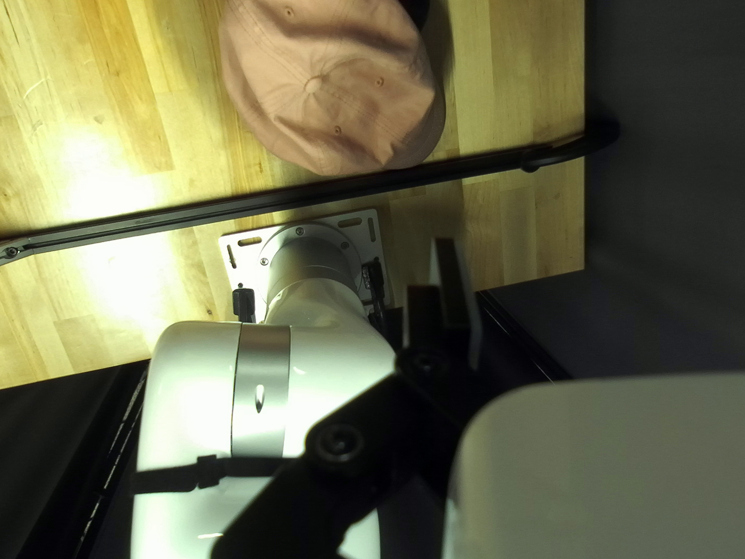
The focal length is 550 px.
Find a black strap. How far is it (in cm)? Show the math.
Location: (170, 480)
Opposite edges: (133, 485), (281, 457)
Size in pixels = sqrt((281 - 133)^2 + (485 - 457)^2) = 151 px
True size ≈ 9.7 cm
Distance = focal length * true size / size in pixels = 550 * 9.7 / 151 = 35.3 cm
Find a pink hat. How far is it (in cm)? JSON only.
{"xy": [325, 67], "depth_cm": 44.2}
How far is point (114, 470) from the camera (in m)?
1.11
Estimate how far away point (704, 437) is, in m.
0.07
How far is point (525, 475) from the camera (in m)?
0.07
